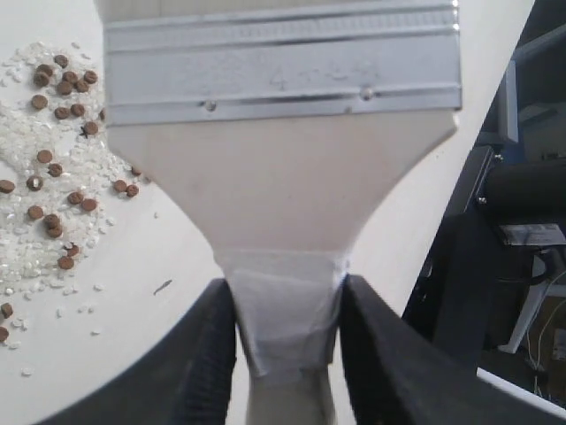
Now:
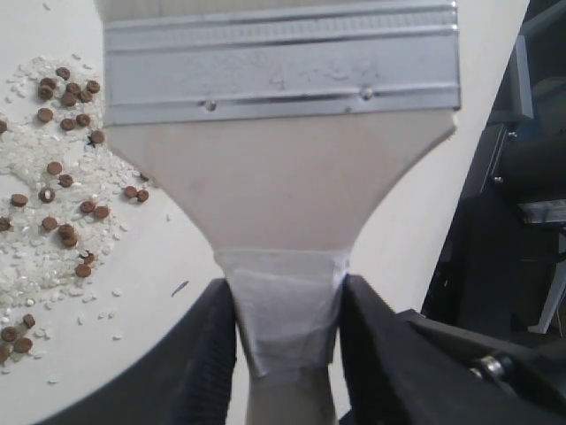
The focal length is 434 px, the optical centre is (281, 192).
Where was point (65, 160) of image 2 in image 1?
[55, 149]
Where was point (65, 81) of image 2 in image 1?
[63, 69]
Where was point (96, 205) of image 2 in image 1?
[84, 197]
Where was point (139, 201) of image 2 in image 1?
[128, 196]
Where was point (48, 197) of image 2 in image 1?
[36, 185]
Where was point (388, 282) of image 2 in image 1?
hidden
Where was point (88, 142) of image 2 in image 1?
[81, 133]
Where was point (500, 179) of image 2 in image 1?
[485, 200]
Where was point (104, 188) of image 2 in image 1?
[94, 180]
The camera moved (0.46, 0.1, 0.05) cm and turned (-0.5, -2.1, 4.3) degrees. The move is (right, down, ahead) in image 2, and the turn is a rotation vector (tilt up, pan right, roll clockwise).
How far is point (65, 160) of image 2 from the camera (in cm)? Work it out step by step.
Match in image 1: (55, 149)
Lens distortion: small
With the camera's turn undone = (55, 149) rotated by (0.5, 2.1, -4.3) degrees = (72, 162)
Shift in x = 72 - 65 = 7 px, too small to triangulate
Depth: about 25.0 cm
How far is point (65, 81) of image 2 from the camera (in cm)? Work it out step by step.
Match in image 1: (63, 69)
Lens distortion: small
With the camera's turn undone = (63, 69) rotated by (0.5, 2.1, -4.3) degrees = (74, 83)
Shift in x = 74 - 65 = 9 px, too small to triangulate
Depth: about 25.7 cm
